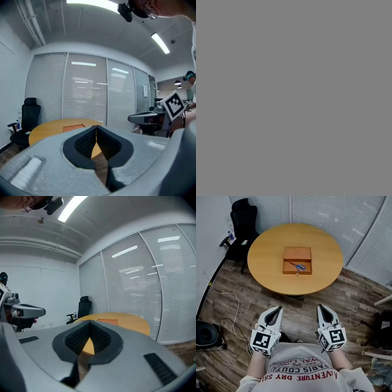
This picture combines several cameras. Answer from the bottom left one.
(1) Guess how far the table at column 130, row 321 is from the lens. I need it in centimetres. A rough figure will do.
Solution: Around 68 cm
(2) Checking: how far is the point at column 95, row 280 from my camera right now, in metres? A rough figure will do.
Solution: Around 1.68 m
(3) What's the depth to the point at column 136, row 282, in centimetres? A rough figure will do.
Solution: Around 103 cm
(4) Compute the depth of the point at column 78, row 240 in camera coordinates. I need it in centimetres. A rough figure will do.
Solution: Around 191 cm
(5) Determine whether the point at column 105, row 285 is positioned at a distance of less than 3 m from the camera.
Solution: Yes
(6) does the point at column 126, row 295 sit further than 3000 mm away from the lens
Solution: No
